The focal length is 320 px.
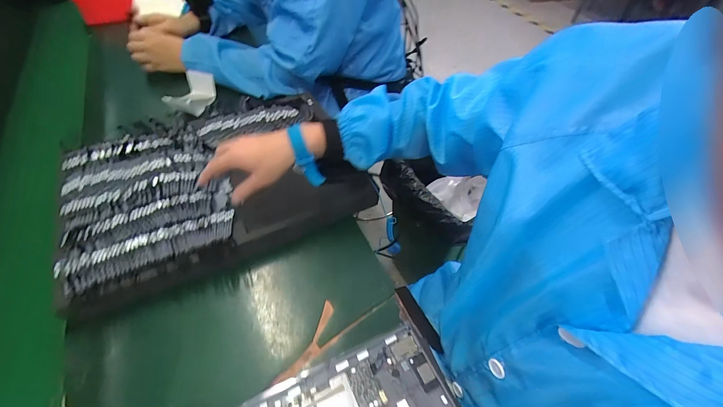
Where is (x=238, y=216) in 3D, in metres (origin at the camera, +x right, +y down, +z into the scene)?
(-0.177, 0.019, 0.466)

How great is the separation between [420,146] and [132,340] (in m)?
0.46

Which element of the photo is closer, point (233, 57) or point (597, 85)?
point (597, 85)

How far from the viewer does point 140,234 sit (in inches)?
16.74

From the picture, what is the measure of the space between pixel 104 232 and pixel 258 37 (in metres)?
0.80

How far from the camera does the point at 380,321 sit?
1.361ft

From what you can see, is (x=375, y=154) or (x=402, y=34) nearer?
(x=375, y=154)

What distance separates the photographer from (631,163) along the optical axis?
0.20 metres

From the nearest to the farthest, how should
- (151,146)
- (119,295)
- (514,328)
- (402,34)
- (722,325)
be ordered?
1. (722,325)
2. (514,328)
3. (119,295)
4. (151,146)
5. (402,34)

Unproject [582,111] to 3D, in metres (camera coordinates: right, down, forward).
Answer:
(0.171, -0.071, 0.250)

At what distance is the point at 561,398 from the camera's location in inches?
10.10

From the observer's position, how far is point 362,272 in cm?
46.9

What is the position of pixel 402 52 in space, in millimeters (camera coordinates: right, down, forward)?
(116, -423, 906)

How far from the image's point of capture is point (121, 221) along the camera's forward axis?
431mm

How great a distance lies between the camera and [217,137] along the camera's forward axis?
0.56m

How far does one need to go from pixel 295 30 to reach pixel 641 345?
0.68 meters

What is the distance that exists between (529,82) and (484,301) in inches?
8.88

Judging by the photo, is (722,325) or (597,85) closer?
(722,325)

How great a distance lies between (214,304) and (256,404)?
0.18 meters

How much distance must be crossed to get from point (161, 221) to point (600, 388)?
0.50 meters

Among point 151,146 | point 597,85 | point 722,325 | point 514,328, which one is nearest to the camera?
point 722,325

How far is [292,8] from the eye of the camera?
0.60 m

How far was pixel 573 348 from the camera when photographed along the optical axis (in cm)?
24.6
